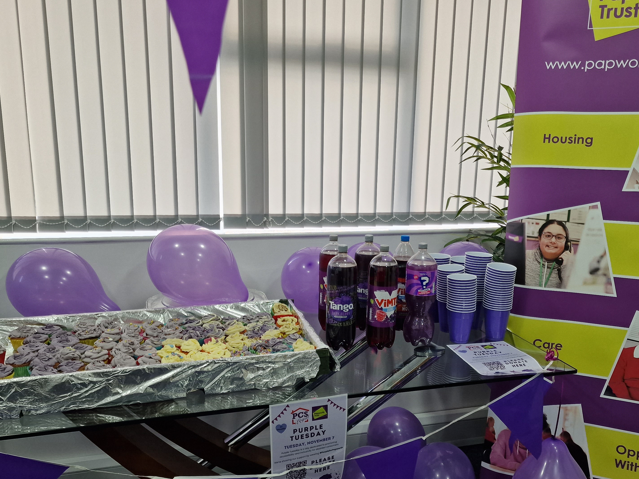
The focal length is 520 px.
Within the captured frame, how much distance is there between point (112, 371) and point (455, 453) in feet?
4.29

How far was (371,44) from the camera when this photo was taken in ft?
7.14

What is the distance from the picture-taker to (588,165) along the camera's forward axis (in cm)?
161

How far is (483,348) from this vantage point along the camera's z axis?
148 centimetres

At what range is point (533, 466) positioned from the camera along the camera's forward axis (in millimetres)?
1607

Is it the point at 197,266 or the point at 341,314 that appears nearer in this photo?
the point at 341,314

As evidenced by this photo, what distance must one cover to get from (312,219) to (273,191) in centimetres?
21

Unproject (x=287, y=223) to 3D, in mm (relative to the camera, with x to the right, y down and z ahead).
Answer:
(-131, -67, 2205)

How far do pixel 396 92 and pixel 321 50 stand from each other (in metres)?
0.36

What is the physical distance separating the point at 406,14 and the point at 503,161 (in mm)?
745

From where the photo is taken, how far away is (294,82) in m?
2.12

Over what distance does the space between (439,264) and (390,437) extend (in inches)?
30.6

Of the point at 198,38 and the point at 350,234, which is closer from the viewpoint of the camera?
the point at 198,38

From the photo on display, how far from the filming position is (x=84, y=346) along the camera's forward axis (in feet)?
4.34

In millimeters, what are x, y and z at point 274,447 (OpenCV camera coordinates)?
(-103, 485, 1193)

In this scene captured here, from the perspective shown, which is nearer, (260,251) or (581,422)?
(581,422)

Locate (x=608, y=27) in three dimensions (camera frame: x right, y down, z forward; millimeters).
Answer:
(881, -644, 1545)

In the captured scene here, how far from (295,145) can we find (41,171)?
3.09 feet

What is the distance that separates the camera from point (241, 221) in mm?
2152

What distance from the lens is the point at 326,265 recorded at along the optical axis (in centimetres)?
155

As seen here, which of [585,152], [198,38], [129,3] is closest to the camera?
[198,38]

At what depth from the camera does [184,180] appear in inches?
82.3

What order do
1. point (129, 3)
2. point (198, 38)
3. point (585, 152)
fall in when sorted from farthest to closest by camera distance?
1. point (129, 3)
2. point (585, 152)
3. point (198, 38)
